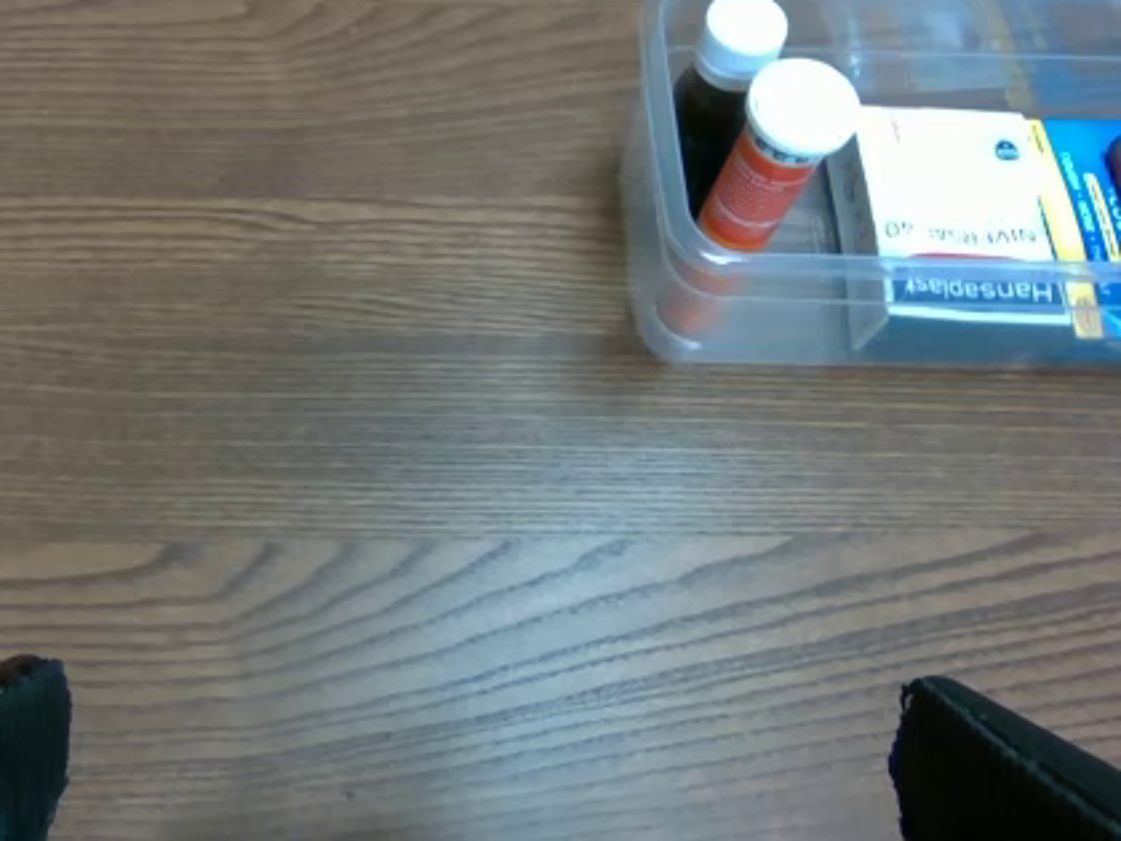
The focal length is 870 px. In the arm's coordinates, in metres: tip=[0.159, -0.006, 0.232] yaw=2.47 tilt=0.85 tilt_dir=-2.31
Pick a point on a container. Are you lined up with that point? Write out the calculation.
Container: pixel (1036, 49)
Where the gripper would land, going straight down: (427, 739)
Error right in the picture: about 0.250 m
Error up in the picture: about 0.273 m
Picture right, in the arm's axes = (cos(yaw), sin(yaw)) = (cos(2.47), sin(2.47)) = (-0.783, 0.622)
Picture up, in the arm's axes = (-sin(yaw), cos(yaw)) = (-0.622, -0.783)
Move = error right * picture right + error up * picture up = 0.250 * (-0.783, 0.622) + 0.273 * (-0.622, -0.783) = (-0.366, -0.058) m
New position = tip + move = (0.159, -0.006) + (-0.366, -0.058) = (-0.207, -0.064) m
Length of the move = sqrt((-0.366)^2 + (-0.058)^2) = 0.371 m
Lined up (within 0.02 m)? 0.371 >= 0.02, so no
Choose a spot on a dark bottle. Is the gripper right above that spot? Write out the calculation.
Dark bottle: pixel (745, 28)
Where the gripper would land, going straight down: (427, 739)
Error right in the picture: about 0.103 m
Error up in the picture: about 0.232 m
Picture right, in the arm's axes = (cos(yaw), sin(yaw)) = (cos(2.47), sin(2.47)) = (-0.783, 0.622)
Picture up, in the arm's axes = (-sin(yaw), cos(yaw)) = (-0.622, -0.783)
Move = error right * picture right + error up * picture up = 0.103 * (-0.783, 0.622) + 0.232 * (-0.622, -0.783) = (-0.225, -0.118) m
New position = tip + move = (0.159, -0.006) + (-0.225, -0.118) = (-0.066, -0.124) m
Length of the move = sqrt((-0.225)^2 + (-0.118)^2) = 0.254 m
Lined up (within 0.02 m)? 0.254 >= 0.02, so no
